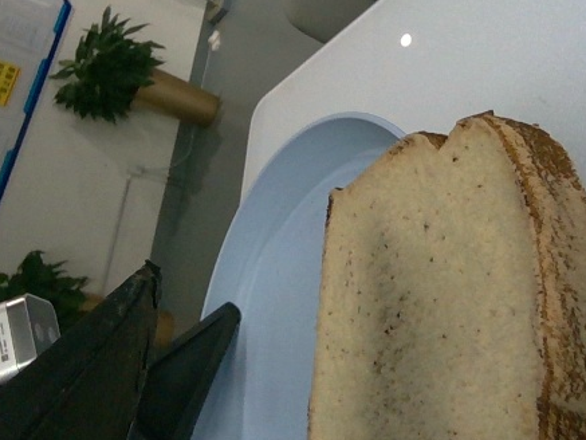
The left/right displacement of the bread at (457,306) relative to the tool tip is 2.2 centimeters to the right.
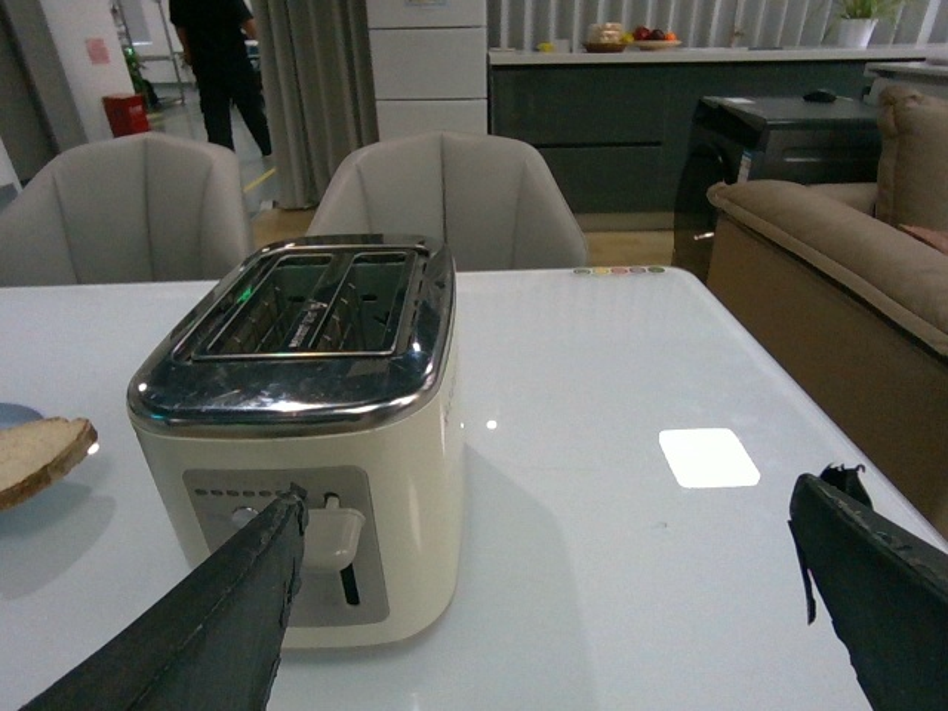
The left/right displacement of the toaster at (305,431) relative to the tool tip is 8.1 centimeters to the left.
